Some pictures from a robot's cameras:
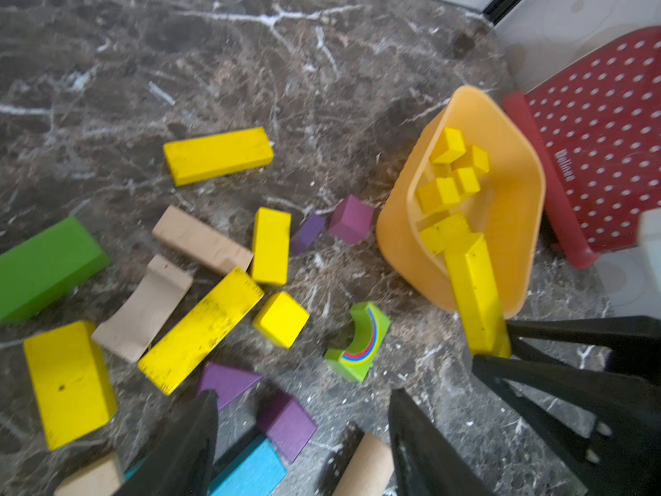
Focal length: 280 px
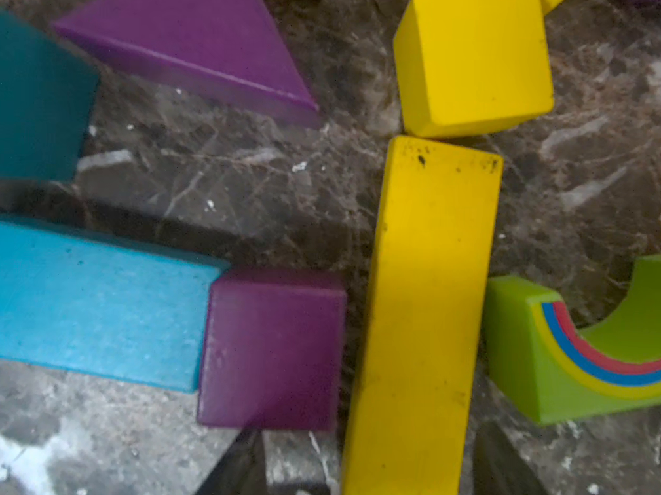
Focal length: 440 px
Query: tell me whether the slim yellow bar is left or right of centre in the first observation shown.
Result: left
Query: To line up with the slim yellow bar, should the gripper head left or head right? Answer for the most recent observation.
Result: right
